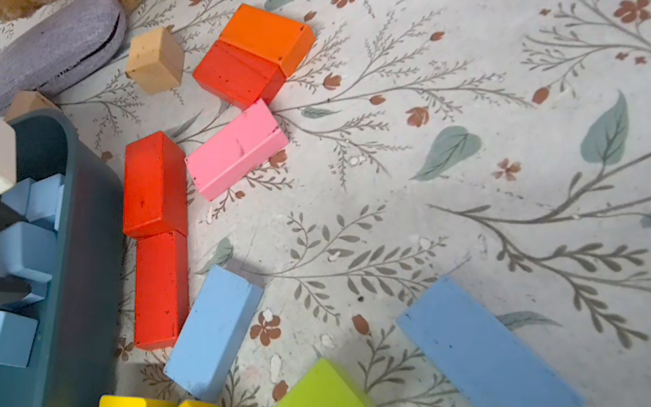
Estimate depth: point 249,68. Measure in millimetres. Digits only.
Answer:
286
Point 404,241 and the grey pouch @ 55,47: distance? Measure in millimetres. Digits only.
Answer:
304
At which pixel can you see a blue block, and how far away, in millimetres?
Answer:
9,252, 255 millimetres
